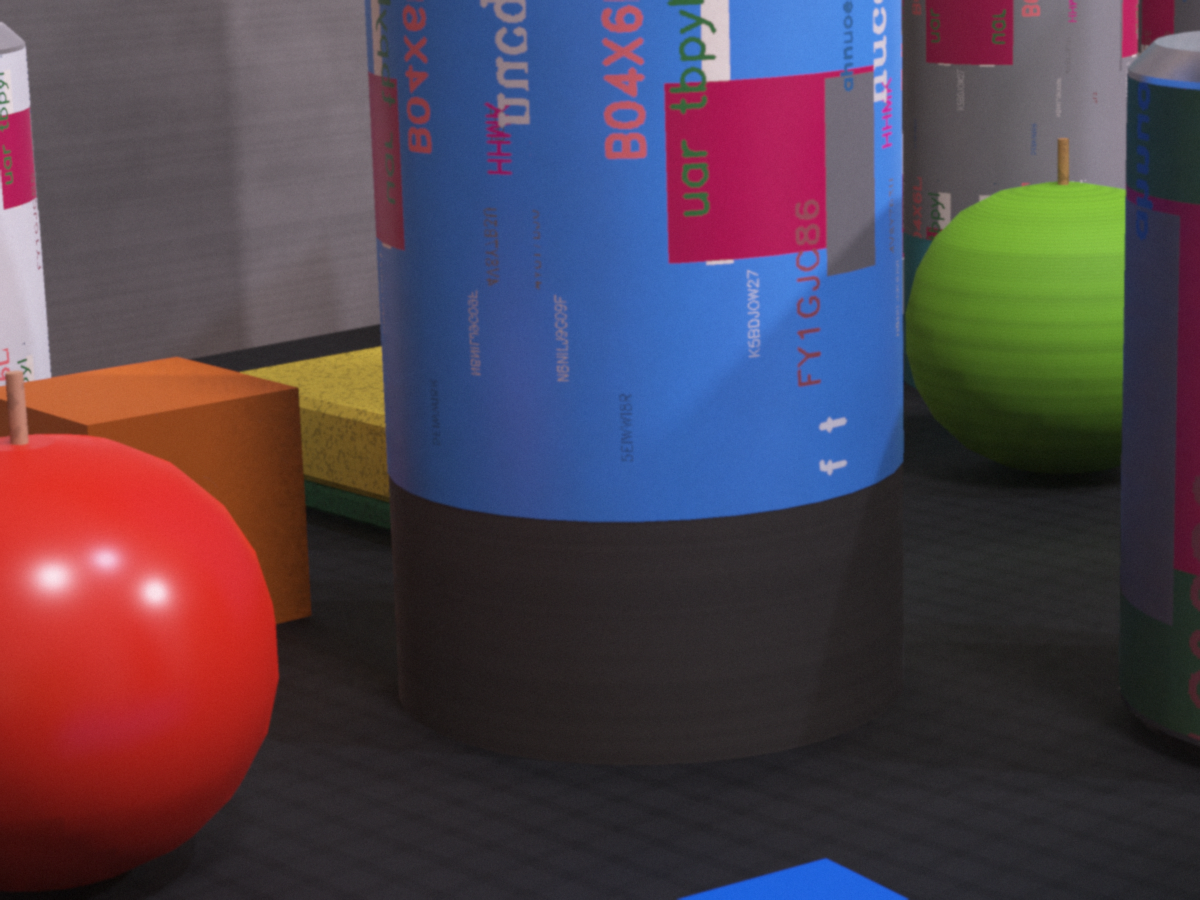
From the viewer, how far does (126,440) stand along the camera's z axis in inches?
19.09

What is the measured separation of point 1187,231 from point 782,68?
0.066 m

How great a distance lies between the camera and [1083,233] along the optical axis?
580 millimetres

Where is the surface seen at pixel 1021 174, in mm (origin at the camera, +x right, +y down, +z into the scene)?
(105, -69, 674)

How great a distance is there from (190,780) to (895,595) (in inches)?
5.36

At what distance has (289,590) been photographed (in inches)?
20.17

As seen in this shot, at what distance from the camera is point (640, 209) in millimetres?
408

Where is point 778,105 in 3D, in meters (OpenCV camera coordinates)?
(0.027, -0.052, 0.410)

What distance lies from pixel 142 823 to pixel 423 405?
95mm

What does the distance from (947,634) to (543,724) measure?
95 mm

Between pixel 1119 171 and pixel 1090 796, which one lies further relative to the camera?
pixel 1119 171

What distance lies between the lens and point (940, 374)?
0.593 metres

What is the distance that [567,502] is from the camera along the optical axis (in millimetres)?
421

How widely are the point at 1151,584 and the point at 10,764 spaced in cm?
17.9

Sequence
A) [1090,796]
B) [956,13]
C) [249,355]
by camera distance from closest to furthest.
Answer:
1. [1090,796]
2. [956,13]
3. [249,355]

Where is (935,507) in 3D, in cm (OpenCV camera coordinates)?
(7.3, 1.2, 58.3)

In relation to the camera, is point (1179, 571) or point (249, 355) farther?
point (249, 355)

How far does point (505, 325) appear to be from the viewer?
41.8 cm

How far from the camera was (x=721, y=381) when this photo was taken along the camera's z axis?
1.365ft

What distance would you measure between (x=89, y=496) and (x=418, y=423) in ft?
0.267

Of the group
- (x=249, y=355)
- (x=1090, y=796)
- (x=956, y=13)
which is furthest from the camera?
(x=249, y=355)

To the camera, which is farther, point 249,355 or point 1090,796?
point 249,355

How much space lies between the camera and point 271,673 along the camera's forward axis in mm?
384
